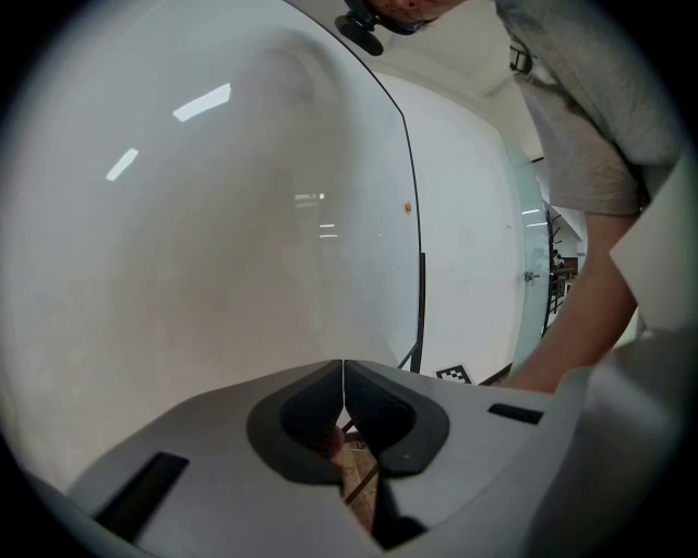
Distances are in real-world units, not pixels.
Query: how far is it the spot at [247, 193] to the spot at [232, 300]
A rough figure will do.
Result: In the real scene, the spot at [247, 193] and the spot at [232, 300] are separated by 4 in, point to point.
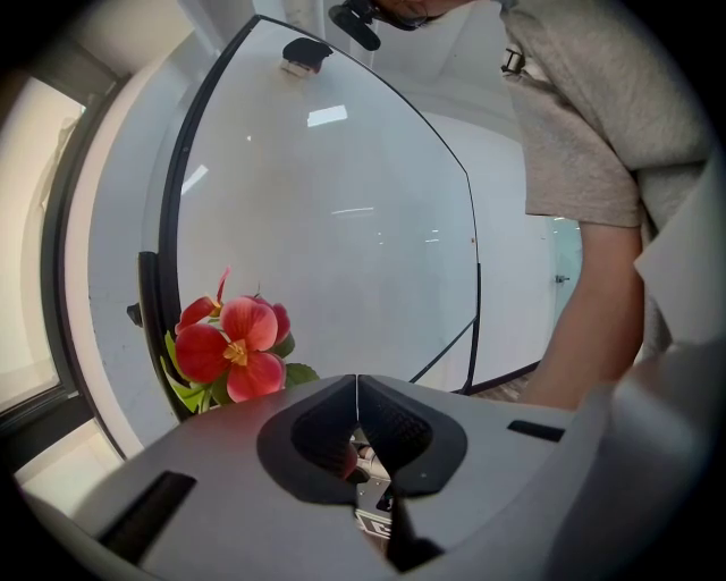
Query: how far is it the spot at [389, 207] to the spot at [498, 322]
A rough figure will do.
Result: In the real scene, the spot at [389, 207] and the spot at [498, 322] are separated by 59 in, point to point.
